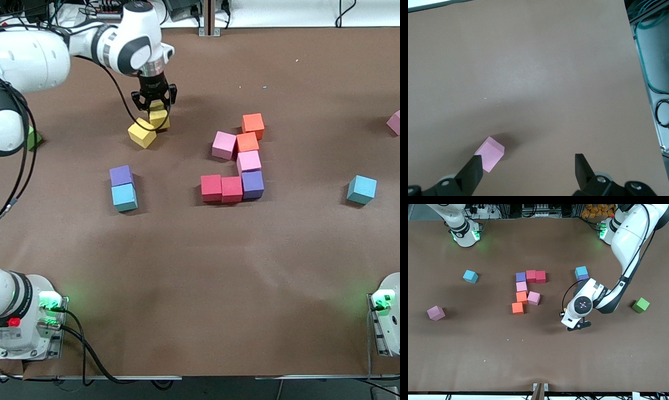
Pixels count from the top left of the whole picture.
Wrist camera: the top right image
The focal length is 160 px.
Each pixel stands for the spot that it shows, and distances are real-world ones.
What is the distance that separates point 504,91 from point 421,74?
0.234 meters

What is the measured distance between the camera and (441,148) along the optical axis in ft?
1.473

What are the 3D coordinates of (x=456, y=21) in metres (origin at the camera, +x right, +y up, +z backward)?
(-0.240, 0.221, -0.451)

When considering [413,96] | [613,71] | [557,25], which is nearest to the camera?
[413,96]

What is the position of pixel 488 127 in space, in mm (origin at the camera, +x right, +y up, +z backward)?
(-153, -86, -473)

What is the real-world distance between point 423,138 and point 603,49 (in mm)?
623

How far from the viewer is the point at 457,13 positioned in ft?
1.481

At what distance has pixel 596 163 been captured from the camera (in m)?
0.544

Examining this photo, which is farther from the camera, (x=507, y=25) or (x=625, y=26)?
(x=625, y=26)

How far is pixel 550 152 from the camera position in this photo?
511 millimetres

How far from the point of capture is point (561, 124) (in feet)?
1.694

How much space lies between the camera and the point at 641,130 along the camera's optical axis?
576mm

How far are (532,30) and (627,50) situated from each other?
343 mm

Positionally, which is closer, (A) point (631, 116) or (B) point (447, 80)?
(B) point (447, 80)

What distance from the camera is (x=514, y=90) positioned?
486mm

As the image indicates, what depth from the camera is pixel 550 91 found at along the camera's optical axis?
50.7 centimetres

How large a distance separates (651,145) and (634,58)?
329 millimetres
